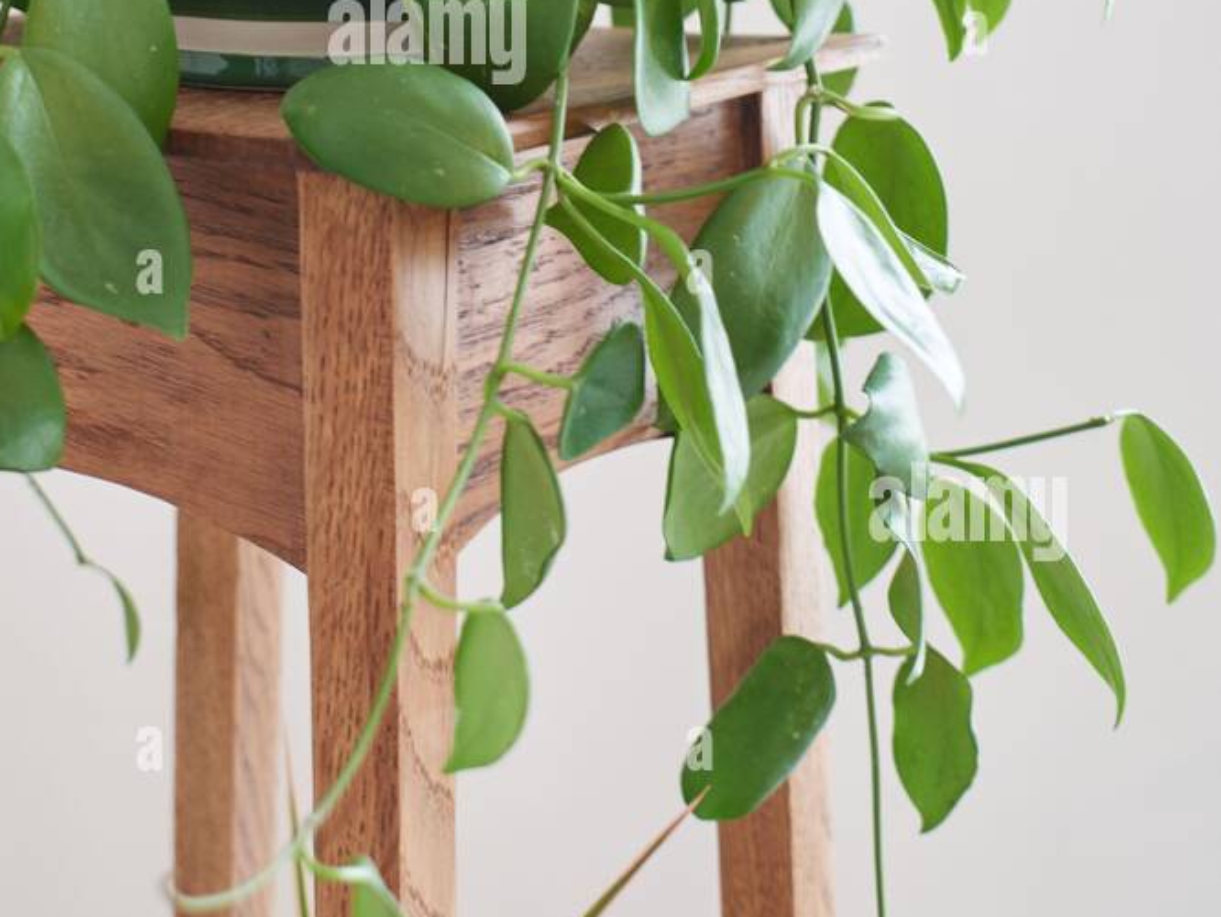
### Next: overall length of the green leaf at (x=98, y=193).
7.2 cm

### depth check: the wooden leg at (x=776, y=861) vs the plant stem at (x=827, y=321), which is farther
the wooden leg

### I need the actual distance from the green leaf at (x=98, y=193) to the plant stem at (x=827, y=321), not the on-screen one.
19.4 cm

